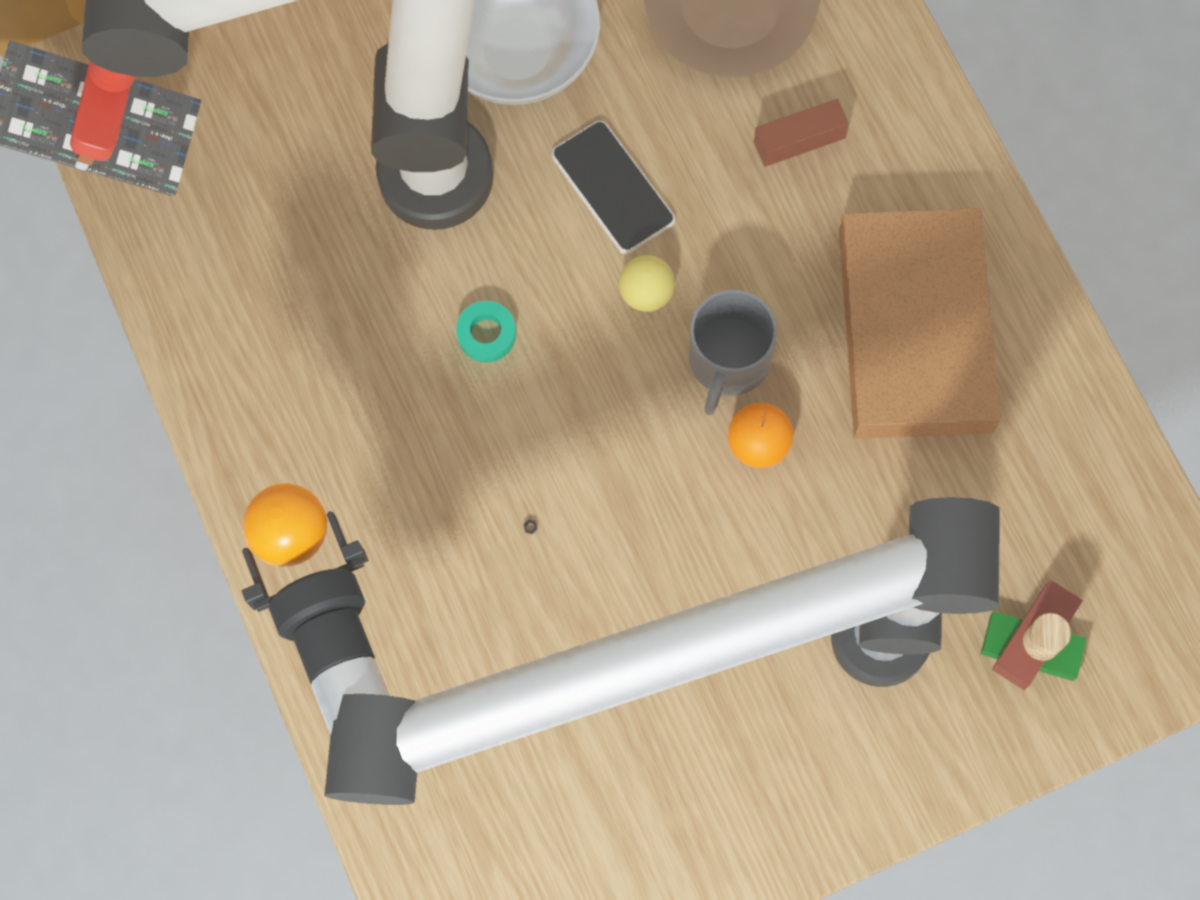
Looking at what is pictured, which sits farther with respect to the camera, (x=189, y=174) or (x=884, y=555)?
(x=189, y=174)

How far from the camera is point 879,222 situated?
2.087 metres

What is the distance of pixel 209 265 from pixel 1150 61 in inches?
67.60

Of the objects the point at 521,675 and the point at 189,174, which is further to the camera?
the point at 189,174

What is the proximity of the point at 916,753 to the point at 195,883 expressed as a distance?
130.0cm

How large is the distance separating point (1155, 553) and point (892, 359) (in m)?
0.321

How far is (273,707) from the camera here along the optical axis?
2965 millimetres

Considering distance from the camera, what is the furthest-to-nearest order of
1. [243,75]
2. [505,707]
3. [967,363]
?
[243,75]
[967,363]
[505,707]

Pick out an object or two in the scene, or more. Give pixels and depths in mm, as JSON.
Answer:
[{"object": "ball", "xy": [646, 283], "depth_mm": 2065}, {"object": "phone", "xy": [613, 187], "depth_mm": 2145}]

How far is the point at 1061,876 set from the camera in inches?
113.40

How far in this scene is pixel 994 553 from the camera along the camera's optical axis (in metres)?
1.654

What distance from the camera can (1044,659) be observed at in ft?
6.414

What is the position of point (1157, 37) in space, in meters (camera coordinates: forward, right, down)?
(3.237, 0.872, -0.645)

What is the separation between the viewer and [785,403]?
2.085 metres

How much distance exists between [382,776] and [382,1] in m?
0.941

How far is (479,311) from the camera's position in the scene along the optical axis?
2.098 meters

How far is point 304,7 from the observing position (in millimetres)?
2218

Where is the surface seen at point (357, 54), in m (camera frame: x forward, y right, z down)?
(2.202, -0.258, -0.421)
